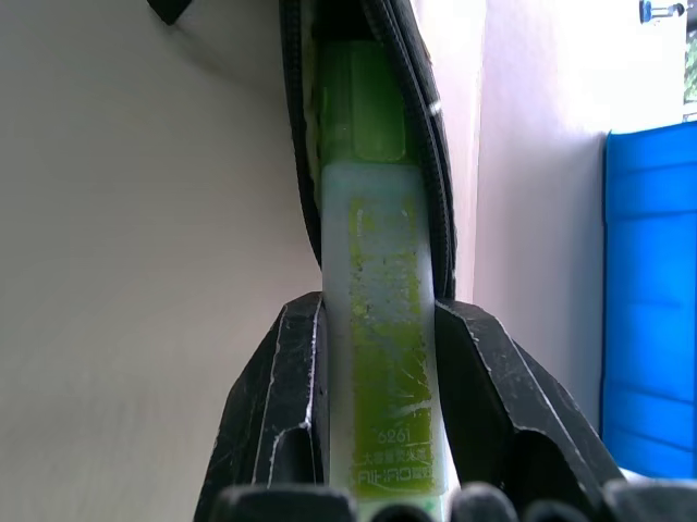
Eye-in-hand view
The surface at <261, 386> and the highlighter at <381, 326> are 3.1 cm apart.
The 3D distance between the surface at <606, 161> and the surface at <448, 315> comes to 38.4 cm.
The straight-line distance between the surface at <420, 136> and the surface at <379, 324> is 4.0 cm.
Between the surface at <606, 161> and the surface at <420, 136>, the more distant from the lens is the surface at <606, 161>.
